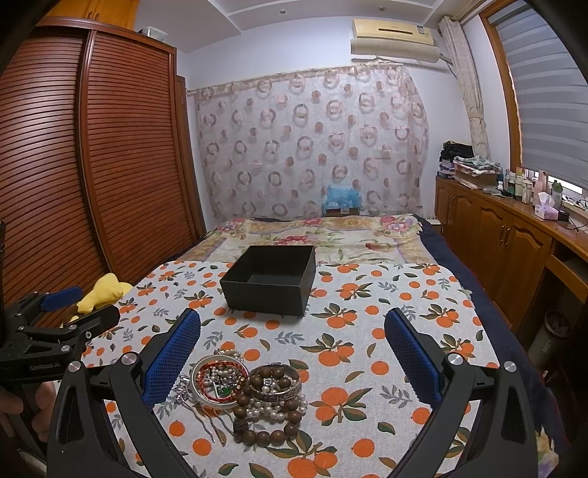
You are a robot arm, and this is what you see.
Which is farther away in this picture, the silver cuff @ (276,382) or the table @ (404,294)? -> That would be the table.
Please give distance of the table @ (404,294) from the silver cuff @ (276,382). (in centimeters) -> 24.6 centimeters
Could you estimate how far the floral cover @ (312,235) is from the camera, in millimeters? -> 1354 millimeters, roughly.
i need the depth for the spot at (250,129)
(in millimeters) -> 1992 millimeters, roughly.
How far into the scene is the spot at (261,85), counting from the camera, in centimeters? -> Approximately 178.9 centimeters.
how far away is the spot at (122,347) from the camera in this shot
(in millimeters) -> 268 millimeters from the camera.
